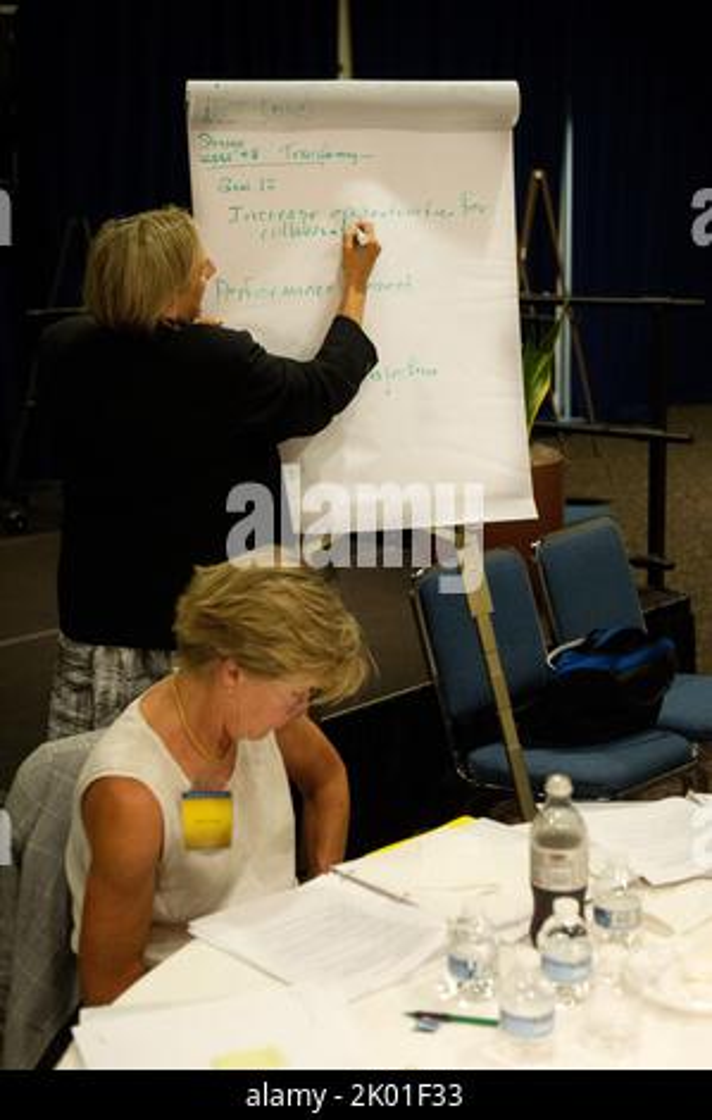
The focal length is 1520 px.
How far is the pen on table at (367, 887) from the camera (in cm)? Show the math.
Endpoints: (334, 870), (412, 905)
Real span ≈ 10.5 cm
Apparent span = √((412 - 334)² + (905 - 870)²) = 85 px
Distance = focal length × real span / apparent span = 1520 × 10.5 / 85 = 187.8 cm
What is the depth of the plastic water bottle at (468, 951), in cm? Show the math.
Endpoints: (473, 910), (473, 1003)
Real span ≈ 9.7 cm
Apparent span = 1003 - 910 = 93 px
Distance = focal length × real span / apparent span = 1520 × 9.7 / 93 = 158.5 cm
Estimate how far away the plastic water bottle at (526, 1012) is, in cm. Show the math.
Endpoints: (527, 945), (526, 1065)
Real span ≈ 11.6 cm
Apparent span = √((527 - 526)² + (1065 - 945)²) = 120 px
Distance = focal length × real span / apparent span = 1520 × 11.6 / 120 = 146.9 cm
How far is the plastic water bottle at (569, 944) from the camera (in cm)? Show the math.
Endpoints: (557, 898), (573, 1004)
Real span ≈ 11.0 cm
Apparent span = √((573 - 557)² + (1004 - 898)²) = 107 px
Distance = focal length × real span / apparent span = 1520 × 11.0 / 107 = 156.3 cm
